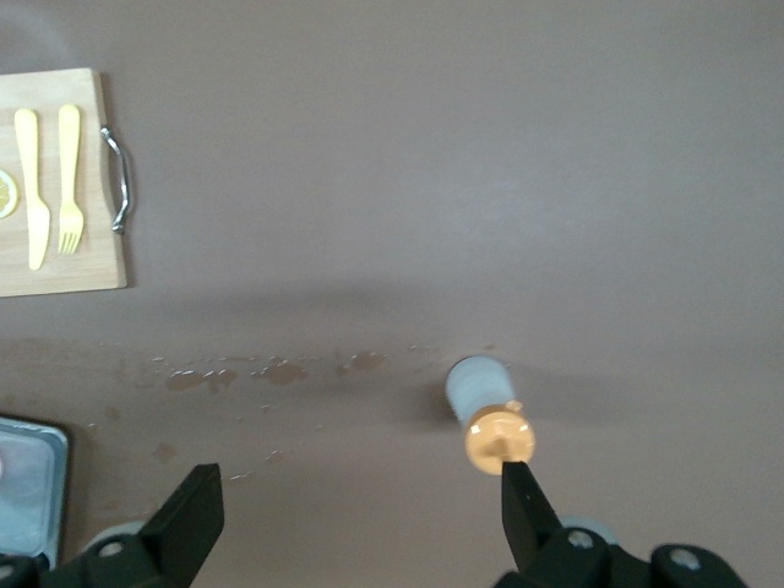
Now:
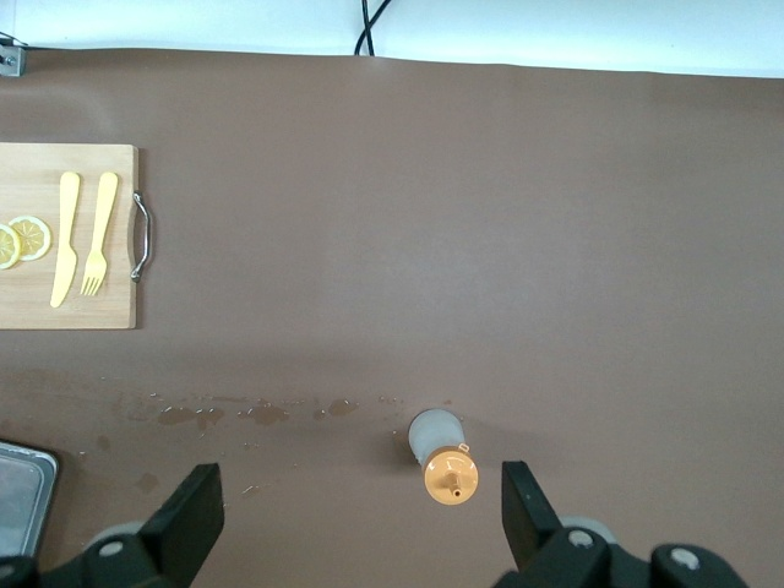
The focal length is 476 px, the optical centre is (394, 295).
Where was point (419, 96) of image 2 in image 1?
out of view
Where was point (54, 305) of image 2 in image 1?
[34, 268]
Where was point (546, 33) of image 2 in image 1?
out of view
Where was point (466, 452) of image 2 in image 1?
[515, 412]
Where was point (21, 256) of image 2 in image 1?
out of view
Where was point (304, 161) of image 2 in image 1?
[296, 68]
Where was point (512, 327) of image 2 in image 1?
[565, 253]
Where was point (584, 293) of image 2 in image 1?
[655, 204]
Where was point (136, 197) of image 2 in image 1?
[105, 133]
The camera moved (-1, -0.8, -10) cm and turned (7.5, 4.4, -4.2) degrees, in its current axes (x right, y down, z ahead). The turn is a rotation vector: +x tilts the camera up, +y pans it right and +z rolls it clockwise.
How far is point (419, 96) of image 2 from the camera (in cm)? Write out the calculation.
Same point in image 1: out of view, so can't triangulate
Depth by eye ~ 63.3 cm
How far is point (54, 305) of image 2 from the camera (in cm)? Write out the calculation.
Same point in image 1: (34, 268)
Lens distortion: small
Corrected for the turn = (34, 268) rotated by (-7.5, -4.4, 4.2) degrees = (-25, 301)
Disparity in x = -25 - 54 = -79 px
Pixels from centre = -25 - 394 = -419 px
Depth = (focal length * move right - pixels from centre * move ahead) / disparity = (476 * (-1) - (-419) * (-10)) / (-79) = (-476 - 4190) / (-79) = -4666 / (-79) = 59.1 cm
